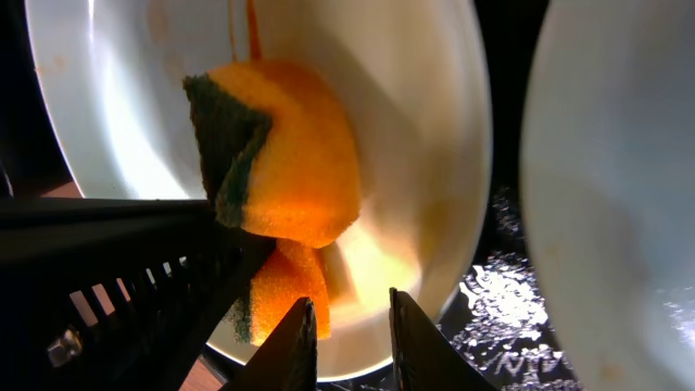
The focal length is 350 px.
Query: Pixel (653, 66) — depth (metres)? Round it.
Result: It's roughly 0.06 m from the lens.
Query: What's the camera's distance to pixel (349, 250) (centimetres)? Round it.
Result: I'd estimate 12 cm.
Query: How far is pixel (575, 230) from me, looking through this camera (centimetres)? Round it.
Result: 7 cm.
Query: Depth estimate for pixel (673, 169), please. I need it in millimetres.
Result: 64 mm, roughly.
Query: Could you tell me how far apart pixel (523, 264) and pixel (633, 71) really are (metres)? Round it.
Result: Just about 0.05 m.
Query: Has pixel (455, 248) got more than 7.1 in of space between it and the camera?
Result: no
